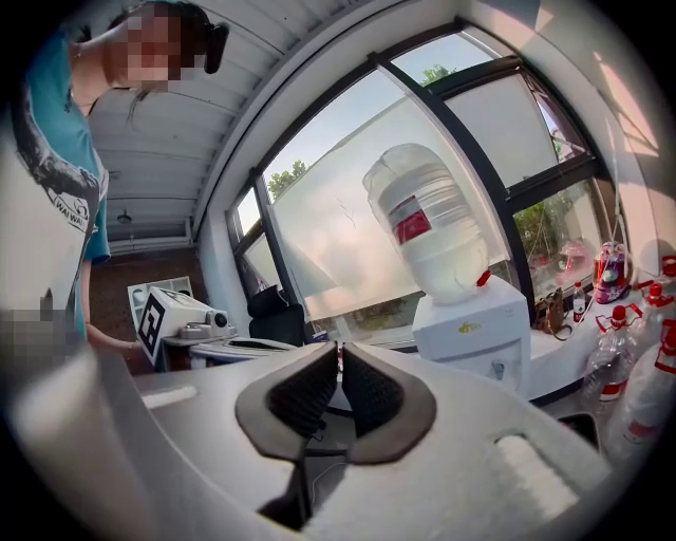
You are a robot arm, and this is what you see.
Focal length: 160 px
Query: camera to point 239,161 distance pls
Answer in metres. Digits only.
Result: 1.38
Query: Point 281,215 — depth in metres? Digits only.
Result: 1.51
Query: Does the dispenser at 475,328 or point 308,312 sit farther from the camera?
Result: point 308,312
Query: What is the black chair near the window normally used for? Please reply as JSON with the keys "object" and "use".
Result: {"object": "black chair", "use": "sitting on"}
Query: Guess how far the big inverted bottle at 428,222 is from the lens. Answer in metres. Digits only.
Result: 0.35
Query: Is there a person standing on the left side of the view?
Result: Yes, a person in a blue and white shirt is on the left.
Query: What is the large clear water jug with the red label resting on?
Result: The large water jug is resting on top of a white water dispenser.
